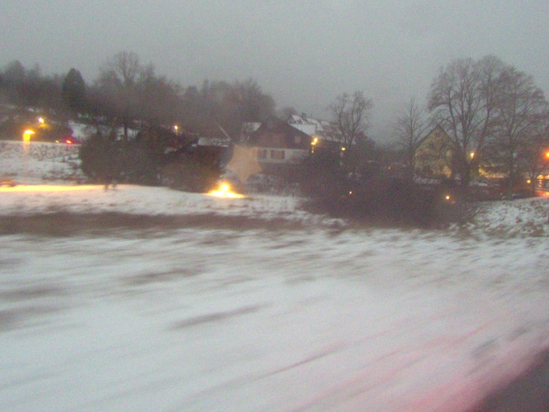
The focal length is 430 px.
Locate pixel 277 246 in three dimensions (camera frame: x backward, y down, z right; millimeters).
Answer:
(-10533, 943, 81)

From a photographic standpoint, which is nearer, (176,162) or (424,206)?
(424,206)

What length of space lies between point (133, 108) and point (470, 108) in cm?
5457

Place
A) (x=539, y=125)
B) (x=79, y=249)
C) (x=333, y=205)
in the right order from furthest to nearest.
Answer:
1. (x=539, y=125)
2. (x=333, y=205)
3. (x=79, y=249)

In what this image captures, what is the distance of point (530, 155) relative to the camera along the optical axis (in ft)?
184

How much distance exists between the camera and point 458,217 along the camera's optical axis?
33.0 m

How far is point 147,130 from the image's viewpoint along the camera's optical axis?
56.2 metres

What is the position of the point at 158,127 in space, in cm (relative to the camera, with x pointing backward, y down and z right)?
(-5757, -1022, -1567)

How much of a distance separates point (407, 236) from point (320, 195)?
28094 mm

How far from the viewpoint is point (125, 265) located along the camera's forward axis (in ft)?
23.6

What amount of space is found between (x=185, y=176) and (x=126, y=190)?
48.5 feet

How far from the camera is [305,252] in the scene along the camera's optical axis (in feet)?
31.9

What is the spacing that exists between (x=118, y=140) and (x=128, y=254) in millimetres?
49557

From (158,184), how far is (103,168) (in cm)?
685

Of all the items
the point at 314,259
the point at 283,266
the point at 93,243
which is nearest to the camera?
the point at 283,266

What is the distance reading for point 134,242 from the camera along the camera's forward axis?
11089 millimetres

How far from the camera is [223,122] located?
181ft

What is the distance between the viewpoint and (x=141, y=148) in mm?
53101

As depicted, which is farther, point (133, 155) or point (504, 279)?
point (133, 155)

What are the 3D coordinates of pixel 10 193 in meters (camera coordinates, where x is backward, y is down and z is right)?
(-30.28, -0.85, -18.93)

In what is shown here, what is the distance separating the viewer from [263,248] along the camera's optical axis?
1031cm

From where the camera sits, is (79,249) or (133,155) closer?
(79,249)

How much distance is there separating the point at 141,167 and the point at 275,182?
1826 centimetres
